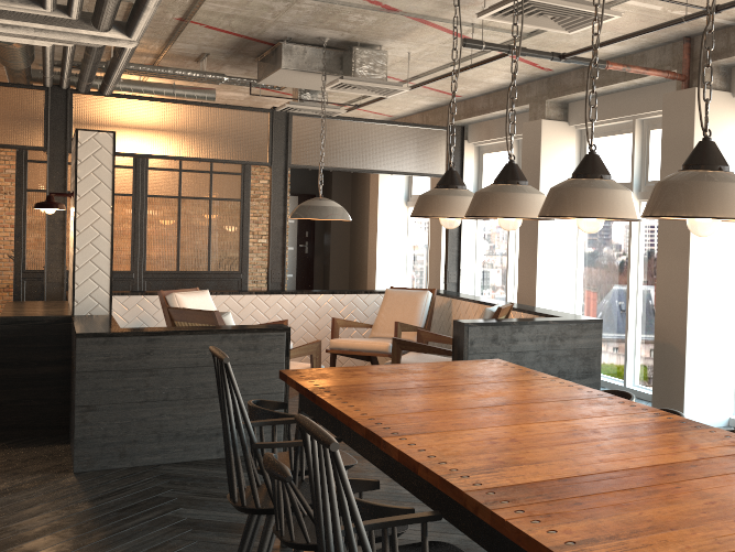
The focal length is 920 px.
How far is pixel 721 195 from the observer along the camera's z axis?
228cm

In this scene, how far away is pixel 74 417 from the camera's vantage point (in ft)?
20.7

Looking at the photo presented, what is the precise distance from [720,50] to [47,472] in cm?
518

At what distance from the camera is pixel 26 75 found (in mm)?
10144

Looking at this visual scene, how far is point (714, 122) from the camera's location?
6707 millimetres

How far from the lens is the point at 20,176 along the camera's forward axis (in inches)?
438

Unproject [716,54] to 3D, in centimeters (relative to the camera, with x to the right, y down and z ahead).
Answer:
(255, -169, 654)

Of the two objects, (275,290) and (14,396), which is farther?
(275,290)

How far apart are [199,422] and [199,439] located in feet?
0.34

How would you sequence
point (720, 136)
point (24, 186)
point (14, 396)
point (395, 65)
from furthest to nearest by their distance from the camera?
point (24, 186) → point (395, 65) → point (14, 396) → point (720, 136)

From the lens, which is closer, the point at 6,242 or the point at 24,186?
the point at 24,186

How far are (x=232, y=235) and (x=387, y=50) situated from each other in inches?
150

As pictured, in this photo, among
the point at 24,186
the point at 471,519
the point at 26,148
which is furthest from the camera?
the point at 24,186

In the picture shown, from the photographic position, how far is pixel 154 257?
11.5 meters

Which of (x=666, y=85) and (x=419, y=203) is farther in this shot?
(x=666, y=85)

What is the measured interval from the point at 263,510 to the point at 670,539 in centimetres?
192

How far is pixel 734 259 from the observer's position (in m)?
6.83

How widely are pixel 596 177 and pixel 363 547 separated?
4.71 feet

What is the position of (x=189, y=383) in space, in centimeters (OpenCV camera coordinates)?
(-103, 67, 642)

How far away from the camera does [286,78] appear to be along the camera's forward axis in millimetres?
9254

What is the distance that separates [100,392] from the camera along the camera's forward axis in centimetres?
630

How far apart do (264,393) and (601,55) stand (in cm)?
400

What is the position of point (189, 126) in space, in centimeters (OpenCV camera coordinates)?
(-170, -154, 1049)
